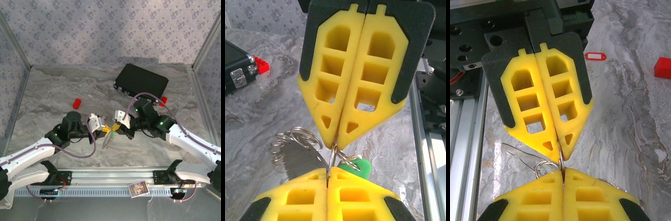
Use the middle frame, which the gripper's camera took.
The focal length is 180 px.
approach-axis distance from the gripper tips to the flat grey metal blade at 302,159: 15.8 centimeters
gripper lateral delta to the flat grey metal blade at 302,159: 3.6 centimeters to the left
